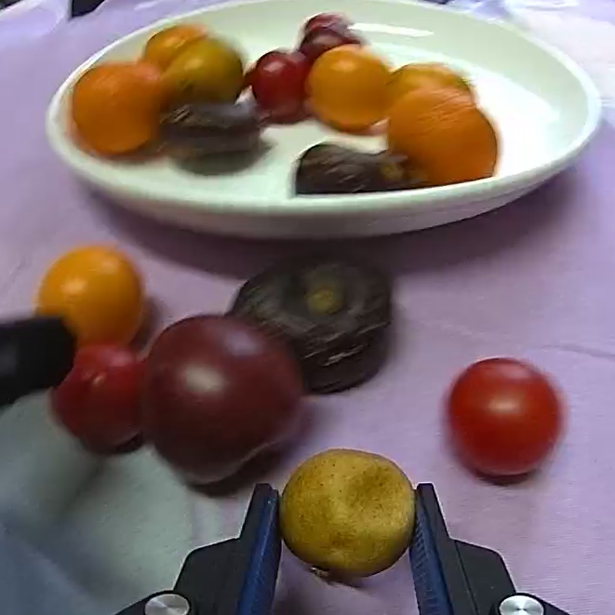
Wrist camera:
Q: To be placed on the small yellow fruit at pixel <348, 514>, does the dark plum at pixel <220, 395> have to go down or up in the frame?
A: down
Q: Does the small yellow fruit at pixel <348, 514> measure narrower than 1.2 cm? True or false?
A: False.
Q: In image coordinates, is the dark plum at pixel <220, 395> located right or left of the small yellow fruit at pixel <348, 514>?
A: left
